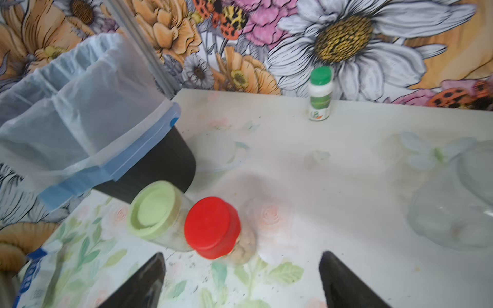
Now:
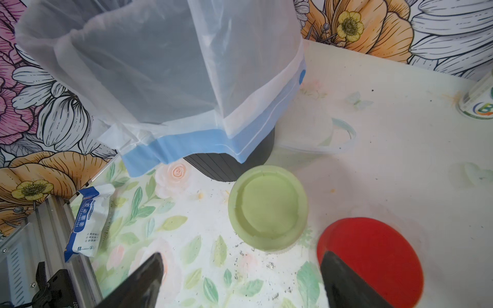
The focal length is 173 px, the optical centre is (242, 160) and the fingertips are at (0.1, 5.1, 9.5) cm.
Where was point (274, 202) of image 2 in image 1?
[159, 204]
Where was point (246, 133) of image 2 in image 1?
[115, 162]
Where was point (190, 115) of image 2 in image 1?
[78, 160]
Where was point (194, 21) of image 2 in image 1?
[59, 114]
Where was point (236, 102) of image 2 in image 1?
[100, 147]
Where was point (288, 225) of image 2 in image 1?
[166, 214]
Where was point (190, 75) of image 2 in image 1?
[67, 138]
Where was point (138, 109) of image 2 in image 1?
[44, 163]
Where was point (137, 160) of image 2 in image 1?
[49, 196]
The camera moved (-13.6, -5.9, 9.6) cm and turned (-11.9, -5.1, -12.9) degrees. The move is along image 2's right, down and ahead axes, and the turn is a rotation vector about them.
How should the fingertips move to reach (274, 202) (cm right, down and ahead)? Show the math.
Match in image 1: (159, 204)
Lens distortion: small
Corrected for the turn = (159, 204) rotated by (11.9, 5.1, 12.9) degrees = (175, 150)
Disparity in x = 175 - 274 = -99 px
Pixels from centre = 175 - 242 = -67 px
Depth = (focal length * move right - pixels from centre * move ahead) / disparity = (173 * (-13.6) - (-67) * 9.6) / (-99) = (-2352.8 - (-643.2)) / (-99) = -1709.6 / (-99) = 17.3 cm
Right of the camera: about 3.2 cm
Down from the camera: about 3.9 cm
Offset = (right, down, depth) - fingertips = (3.2, 3.9, 17.3) - (0.1, 5.1, 9.5) = (3.1, -1.2, 7.8) cm
Would the fingertips close on that exact spot? no
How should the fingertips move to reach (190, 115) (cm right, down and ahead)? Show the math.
Match in image 1: (78, 160)
Lens distortion: small
Corrected for the turn = (78, 160) rotated by (11.9, 5.1, 12.9) degrees = (107, 91)
Disparity in x = 107 - 190 = -83 px
Pixels from centre = 107 - 242 = -135 px
Depth = (focal length * move right - pixels from centre * move ahead) / disparity = (173 * (-13.6) - (-135) * 9.6) / (-83) = (-2352.8 - (-1296)) / (-83) = -1056.8 / (-83) = 12.7 cm
Right of the camera: about -3.8 cm
Down from the camera: about -3.1 cm
Offset = (right, down, depth) - fingertips = (-3.8, -3.1, 12.7) - (0.1, 5.1, 9.5) = (-3.9, -8.2, 3.2) cm
Would the fingertips close on that exact spot? no
